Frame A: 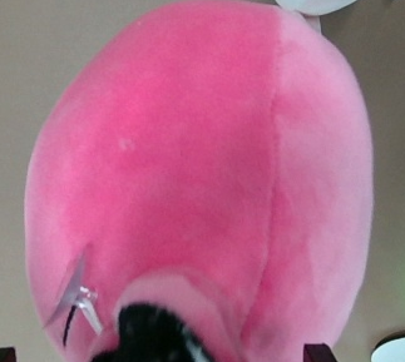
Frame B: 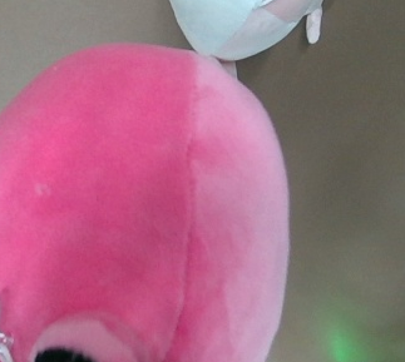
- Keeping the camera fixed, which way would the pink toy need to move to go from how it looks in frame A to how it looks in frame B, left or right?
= left
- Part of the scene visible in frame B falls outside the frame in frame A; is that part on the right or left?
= right
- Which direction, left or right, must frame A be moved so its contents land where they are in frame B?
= left
